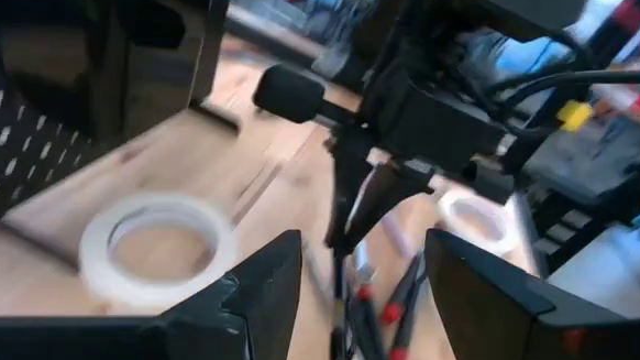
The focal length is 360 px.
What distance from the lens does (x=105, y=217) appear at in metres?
0.288

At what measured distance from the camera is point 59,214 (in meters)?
0.297

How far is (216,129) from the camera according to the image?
18.46 inches

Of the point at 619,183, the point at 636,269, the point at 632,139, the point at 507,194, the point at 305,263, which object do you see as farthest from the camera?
the point at 632,139

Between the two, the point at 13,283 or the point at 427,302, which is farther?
the point at 427,302

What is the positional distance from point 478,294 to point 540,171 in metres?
0.759

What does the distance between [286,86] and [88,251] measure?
189 millimetres

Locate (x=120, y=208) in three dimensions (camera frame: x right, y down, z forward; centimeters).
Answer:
(-16.6, 2.4, 30.0)

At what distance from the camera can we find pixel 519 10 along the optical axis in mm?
148

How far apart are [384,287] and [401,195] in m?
0.152

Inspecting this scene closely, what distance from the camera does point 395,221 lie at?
1.469 feet

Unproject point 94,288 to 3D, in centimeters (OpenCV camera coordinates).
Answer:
(-15.4, 7.4, 24.5)

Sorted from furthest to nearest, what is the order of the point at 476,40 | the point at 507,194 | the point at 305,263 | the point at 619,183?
the point at 619,183 → the point at 305,263 → the point at 507,194 → the point at 476,40

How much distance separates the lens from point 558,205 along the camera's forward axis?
697 millimetres

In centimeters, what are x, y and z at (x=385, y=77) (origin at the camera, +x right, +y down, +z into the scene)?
(3.9, -6.1, 21.3)

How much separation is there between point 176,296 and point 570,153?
14.057 ft

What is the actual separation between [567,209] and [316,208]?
57.5 centimetres

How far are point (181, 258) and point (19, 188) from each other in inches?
4.91

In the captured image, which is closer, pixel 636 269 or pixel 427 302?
pixel 427 302

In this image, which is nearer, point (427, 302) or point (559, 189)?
point (427, 302)

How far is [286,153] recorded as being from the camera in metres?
0.483

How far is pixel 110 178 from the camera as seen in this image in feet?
1.128

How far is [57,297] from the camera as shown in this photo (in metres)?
0.248
